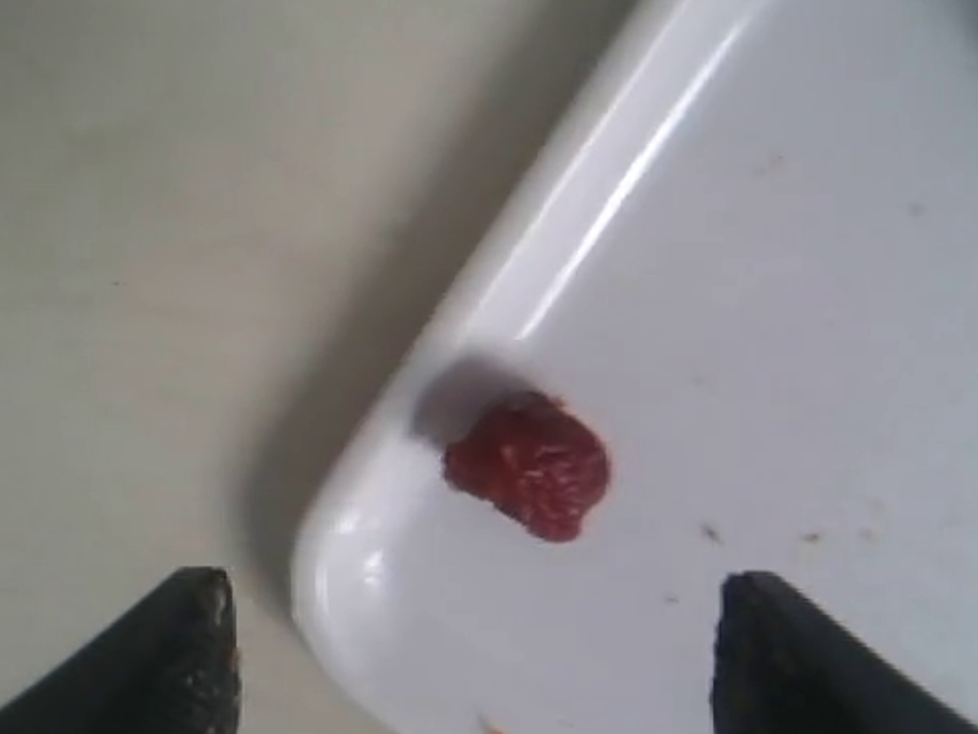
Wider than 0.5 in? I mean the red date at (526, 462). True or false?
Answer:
true
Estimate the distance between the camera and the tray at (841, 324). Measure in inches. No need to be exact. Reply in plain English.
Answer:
The tray at (841, 324) lies at roughly 7 in from the camera.
